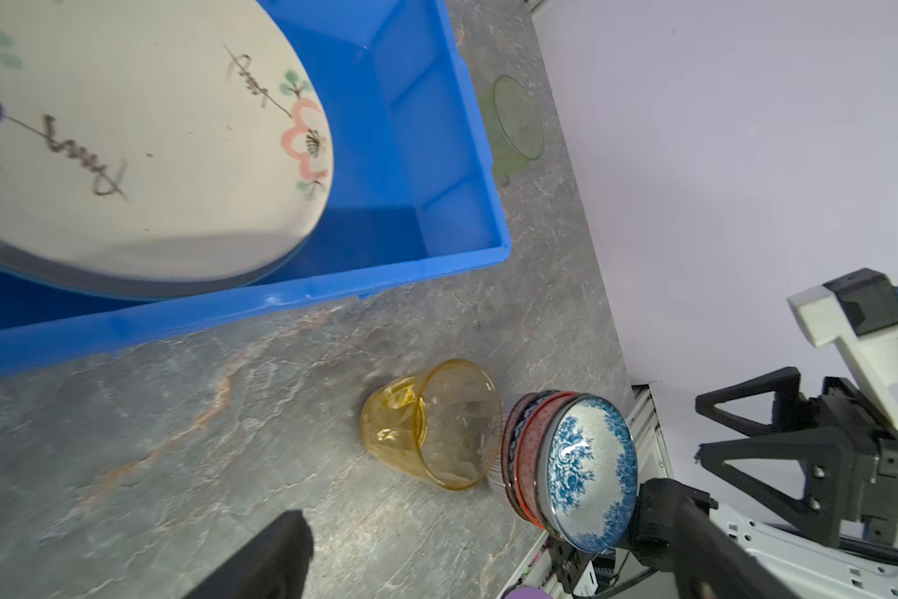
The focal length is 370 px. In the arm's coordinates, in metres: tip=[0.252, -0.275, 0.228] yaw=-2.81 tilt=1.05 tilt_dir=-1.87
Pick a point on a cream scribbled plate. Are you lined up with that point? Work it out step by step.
Cream scribbled plate: pixel (142, 153)
Where the gripper would land if it went straight down: (237, 486)
Gap right in the image: about -0.084 m
Gap up in the image: about 0.165 m
Image right, in the arm's axes = (cos(yaw), sin(yaw)) = (cos(-2.81), sin(-2.81)) = (-0.946, -0.326)
Image up, in the arm's axes = (-sin(yaw), cos(yaw)) = (0.326, -0.946)
Move = gap right * image right + gap up * image up = -0.084 * (-0.946, -0.326) + 0.165 * (0.326, -0.946) = (0.133, -0.129) m
Target = tip + move = (0.252, -0.275) + (0.133, -0.129) = (0.385, -0.404) m
Length of the move = sqrt(0.133^2 + (-0.129)^2) = 0.185 m
Lined up (within 0.02 m)? 0.185 >= 0.02, so no
